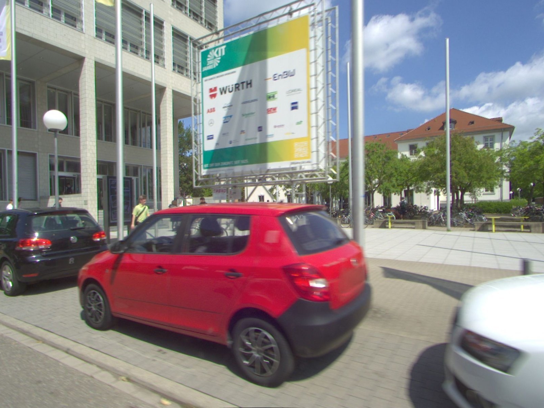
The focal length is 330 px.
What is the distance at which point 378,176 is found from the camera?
28746 millimetres

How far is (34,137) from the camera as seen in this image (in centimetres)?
1991

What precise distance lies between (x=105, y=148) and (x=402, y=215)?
73.1 ft

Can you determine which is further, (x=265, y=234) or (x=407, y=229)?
(x=407, y=229)

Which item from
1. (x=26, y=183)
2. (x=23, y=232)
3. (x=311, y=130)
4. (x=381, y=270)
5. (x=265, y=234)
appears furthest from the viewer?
(x=26, y=183)

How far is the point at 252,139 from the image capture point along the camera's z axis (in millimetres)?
7531

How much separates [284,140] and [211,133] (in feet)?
6.76

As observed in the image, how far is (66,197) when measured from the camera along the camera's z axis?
60.8 feet

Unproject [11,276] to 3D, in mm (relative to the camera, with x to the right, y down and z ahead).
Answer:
(-4415, 1184, 5476)

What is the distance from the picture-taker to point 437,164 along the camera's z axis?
2215 centimetres

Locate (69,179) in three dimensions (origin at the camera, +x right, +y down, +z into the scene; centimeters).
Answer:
(-1407, -168, 2277)

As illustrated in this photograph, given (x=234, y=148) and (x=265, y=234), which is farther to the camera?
(x=234, y=148)

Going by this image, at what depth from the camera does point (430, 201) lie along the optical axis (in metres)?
43.4

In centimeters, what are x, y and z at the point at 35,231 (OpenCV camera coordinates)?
(-404, 46, 555)

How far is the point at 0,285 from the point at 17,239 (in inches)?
65.3

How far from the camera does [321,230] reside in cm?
388

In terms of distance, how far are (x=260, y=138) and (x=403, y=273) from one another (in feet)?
13.9

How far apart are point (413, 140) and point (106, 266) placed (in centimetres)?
5668

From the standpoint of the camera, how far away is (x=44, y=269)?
5544mm

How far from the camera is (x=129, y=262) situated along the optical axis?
365cm

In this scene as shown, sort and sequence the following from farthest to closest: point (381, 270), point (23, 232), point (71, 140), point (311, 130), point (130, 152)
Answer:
1. point (130, 152)
2. point (71, 140)
3. point (381, 270)
4. point (311, 130)
5. point (23, 232)

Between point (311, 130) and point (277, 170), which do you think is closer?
point (311, 130)

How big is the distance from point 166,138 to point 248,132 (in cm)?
1600
